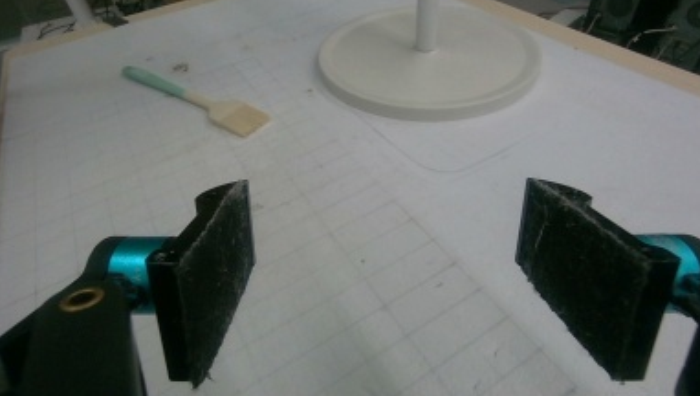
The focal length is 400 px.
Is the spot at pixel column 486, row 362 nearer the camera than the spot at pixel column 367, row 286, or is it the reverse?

The spot at pixel column 486, row 362

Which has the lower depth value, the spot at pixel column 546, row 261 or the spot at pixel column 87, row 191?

The spot at pixel column 546, row 261

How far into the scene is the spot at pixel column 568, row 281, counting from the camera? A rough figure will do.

0.08 meters

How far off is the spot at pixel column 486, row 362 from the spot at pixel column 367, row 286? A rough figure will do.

0.07 meters

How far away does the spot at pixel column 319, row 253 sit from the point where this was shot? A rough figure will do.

0.24 meters

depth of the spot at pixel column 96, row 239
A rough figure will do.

0.26 meters

